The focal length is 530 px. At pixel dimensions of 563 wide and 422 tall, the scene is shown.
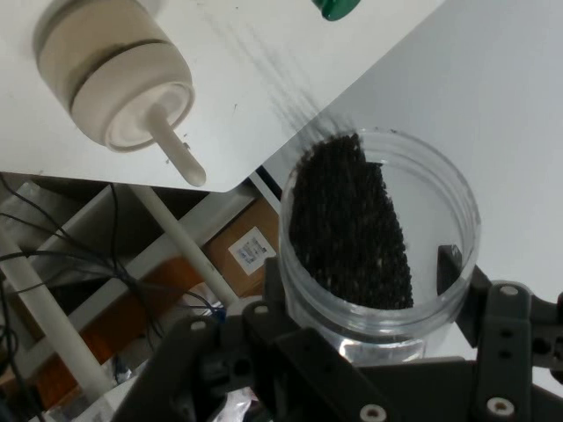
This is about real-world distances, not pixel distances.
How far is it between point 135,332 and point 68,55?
115.6 centimetres

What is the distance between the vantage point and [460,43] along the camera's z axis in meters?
0.921

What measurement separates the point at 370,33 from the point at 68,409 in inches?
47.81

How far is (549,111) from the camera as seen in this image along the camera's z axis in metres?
0.885

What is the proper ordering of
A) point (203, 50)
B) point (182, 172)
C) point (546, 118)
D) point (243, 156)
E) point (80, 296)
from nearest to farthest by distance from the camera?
1. point (182, 172)
2. point (203, 50)
3. point (243, 156)
4. point (546, 118)
5. point (80, 296)

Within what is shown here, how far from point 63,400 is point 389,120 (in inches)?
42.61

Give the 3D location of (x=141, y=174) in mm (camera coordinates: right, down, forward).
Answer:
(-163, -42, 615)

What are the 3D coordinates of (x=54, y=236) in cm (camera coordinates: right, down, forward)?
(-61.3, 7.1, 144.7)

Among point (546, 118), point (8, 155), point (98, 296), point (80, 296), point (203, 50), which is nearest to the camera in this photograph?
point (8, 155)

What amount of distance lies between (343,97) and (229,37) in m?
0.546

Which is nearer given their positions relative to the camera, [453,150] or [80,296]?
[453,150]

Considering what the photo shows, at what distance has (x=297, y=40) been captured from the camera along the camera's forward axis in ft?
1.949

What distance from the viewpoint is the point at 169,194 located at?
148.0 centimetres

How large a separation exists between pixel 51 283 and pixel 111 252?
11.55 inches

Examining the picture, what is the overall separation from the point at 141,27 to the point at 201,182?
0.339 feet

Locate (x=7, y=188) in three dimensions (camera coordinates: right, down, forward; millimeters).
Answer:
(-735, -59, 1437)

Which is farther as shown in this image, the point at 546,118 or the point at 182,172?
the point at 546,118

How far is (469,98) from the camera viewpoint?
93.0 cm

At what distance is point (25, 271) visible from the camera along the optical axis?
2.782 ft

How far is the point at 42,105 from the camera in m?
0.400

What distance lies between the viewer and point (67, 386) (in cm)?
138.6

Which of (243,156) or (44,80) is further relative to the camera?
(243,156)

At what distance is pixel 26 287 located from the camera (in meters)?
0.836
